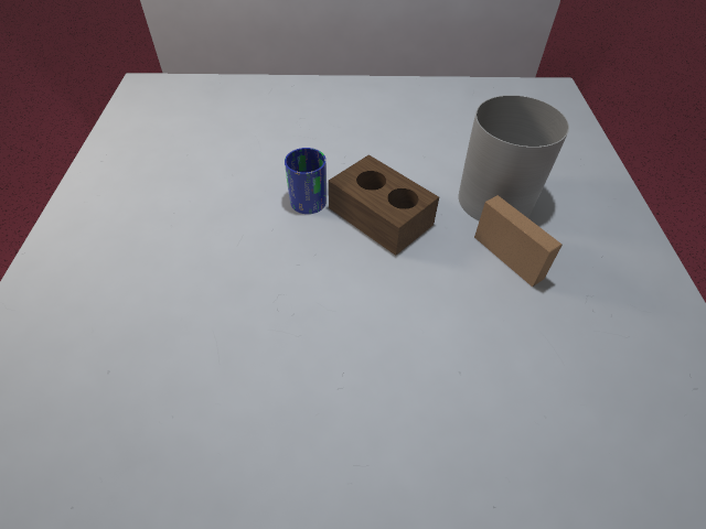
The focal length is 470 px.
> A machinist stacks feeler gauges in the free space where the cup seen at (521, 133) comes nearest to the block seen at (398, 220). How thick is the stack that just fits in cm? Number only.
4.6
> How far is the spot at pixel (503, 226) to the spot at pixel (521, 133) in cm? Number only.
14.0
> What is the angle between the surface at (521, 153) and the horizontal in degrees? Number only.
89
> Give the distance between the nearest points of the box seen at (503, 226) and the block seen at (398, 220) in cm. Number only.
4.9
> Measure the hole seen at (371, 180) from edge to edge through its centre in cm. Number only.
3.5
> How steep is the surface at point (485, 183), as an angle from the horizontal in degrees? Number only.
88
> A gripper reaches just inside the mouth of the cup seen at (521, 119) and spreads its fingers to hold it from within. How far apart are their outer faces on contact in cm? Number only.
9.5
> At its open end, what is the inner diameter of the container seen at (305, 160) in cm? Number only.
4.3
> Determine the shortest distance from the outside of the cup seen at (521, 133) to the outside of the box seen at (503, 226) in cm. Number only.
1.0
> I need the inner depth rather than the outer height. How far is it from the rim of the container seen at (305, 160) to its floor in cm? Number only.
5.9
